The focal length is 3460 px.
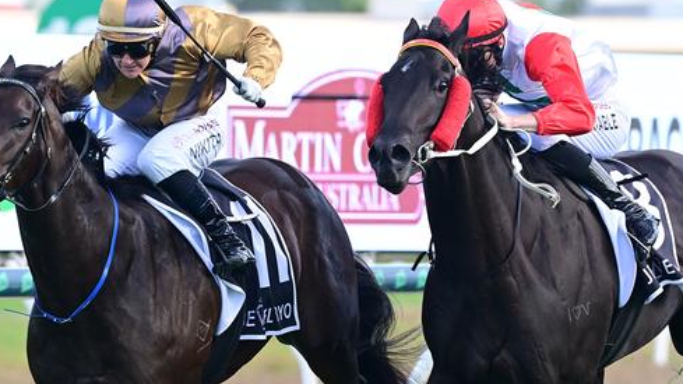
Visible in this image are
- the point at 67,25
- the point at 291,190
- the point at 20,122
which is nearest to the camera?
the point at 20,122

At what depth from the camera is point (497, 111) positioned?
1027cm

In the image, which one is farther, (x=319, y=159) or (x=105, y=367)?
(x=319, y=159)

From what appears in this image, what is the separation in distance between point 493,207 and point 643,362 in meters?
13.9

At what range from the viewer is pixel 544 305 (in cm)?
1036

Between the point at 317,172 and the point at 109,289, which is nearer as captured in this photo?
the point at 109,289

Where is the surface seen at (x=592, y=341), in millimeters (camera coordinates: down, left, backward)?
(461, -775, -10684)

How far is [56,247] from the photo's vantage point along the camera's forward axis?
10204 mm

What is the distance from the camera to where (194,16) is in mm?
11585

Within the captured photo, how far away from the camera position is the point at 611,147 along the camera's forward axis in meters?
11.9

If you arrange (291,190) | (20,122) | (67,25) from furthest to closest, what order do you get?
(67,25) > (291,190) > (20,122)

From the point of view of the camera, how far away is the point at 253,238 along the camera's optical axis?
1156 cm

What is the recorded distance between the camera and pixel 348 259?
41.1ft

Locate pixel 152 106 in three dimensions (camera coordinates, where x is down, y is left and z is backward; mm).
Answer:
(-283, 627, -11524)

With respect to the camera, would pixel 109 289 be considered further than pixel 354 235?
No

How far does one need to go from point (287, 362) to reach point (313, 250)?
43.2 ft

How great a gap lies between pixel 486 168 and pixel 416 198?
4.44m

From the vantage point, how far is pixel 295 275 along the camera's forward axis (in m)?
12.0

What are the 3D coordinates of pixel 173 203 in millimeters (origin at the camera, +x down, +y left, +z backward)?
(36, 544, -11247)

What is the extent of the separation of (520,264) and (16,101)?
164 cm

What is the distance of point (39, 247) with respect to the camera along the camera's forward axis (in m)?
10.2

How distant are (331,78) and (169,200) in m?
3.36

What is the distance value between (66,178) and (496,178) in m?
1.28
